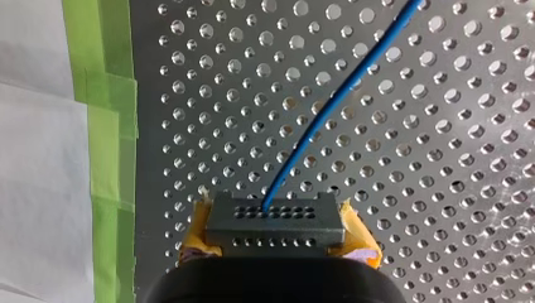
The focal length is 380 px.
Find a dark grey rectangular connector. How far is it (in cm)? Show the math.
Pixel: (298, 230)
Opposite edges: (207, 224), (342, 225)
Size in pixels = √((342 - 207)² + (225 - 224)²) = 135 px
True size ≈ 4.1 cm
Distance from the camera = focal length · true size / size in pixels = 380 · 4.1 / 135 = 11.5 cm
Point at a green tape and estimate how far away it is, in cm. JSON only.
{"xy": [97, 18], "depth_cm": 26.1}
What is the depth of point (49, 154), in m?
0.322
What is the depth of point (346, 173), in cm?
27.1
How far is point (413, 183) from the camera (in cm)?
26.5
